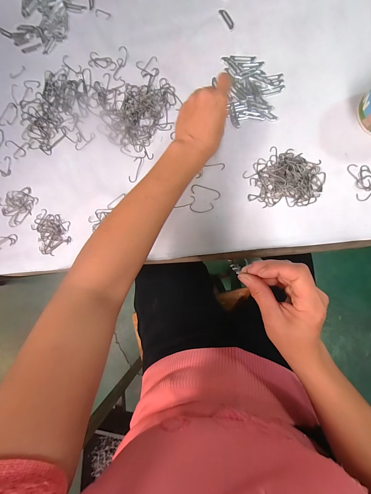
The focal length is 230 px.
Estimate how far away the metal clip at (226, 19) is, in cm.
36.9
